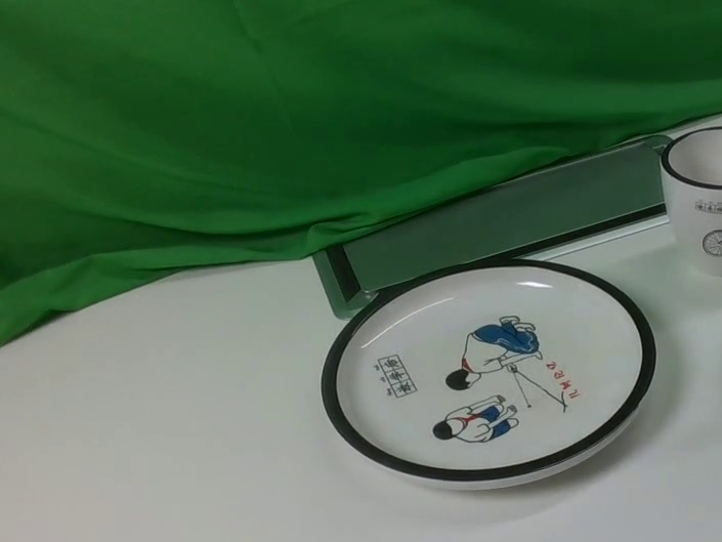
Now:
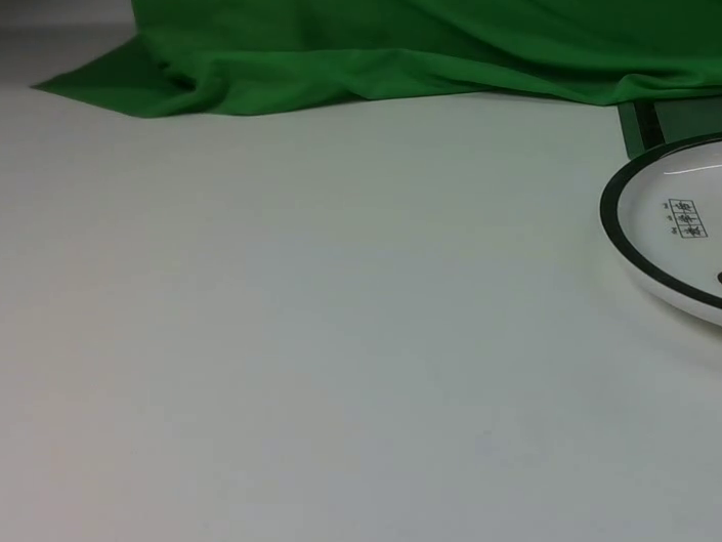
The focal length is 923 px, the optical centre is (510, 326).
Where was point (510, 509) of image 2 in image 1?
out of view
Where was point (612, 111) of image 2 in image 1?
[308, 261]
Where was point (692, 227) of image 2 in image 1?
[403, 384]
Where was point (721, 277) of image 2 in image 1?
[435, 430]
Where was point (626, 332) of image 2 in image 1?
[373, 509]
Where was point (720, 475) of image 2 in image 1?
out of view
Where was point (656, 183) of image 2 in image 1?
[364, 349]
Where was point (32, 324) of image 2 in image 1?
out of view
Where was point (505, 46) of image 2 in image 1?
[193, 228]
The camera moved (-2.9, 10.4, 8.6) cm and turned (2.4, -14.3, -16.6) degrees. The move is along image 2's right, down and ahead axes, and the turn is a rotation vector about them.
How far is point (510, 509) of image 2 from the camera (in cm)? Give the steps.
In image 1: out of view, so can't triangulate
Estimated depth ≈ 30.8 cm
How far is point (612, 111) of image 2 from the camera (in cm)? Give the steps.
In image 1: (308, 261)
Lens distortion: small
With the camera's turn undone = (308, 261) rotated by (-2.4, 14.3, 16.6) degrees = (559, 279)
Disparity in y = 279 - 111 = 168 px
Pixels from centre = 279 - 326 = -47 px
Depth = (focal length · move down - pixels from centre · move ahead) / disparity = (923 · 10.4 - (-47) · 8.6) / 168 = (9599.2 - (-404.2)) / 168 = 10003.4 / 168 = 59.5 cm
